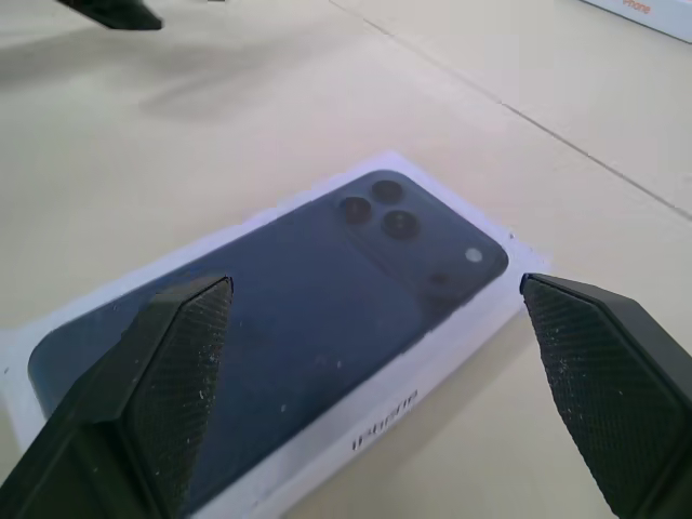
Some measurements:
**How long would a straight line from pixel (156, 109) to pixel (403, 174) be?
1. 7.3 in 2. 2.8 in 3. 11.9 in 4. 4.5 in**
1.

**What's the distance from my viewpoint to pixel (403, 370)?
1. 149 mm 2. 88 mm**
1.

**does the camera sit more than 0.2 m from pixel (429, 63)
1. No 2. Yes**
2.

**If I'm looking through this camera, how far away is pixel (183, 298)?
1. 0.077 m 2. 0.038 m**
1.

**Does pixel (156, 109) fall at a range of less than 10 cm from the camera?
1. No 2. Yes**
1.

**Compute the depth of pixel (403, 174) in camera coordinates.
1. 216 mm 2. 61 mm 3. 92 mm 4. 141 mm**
1.

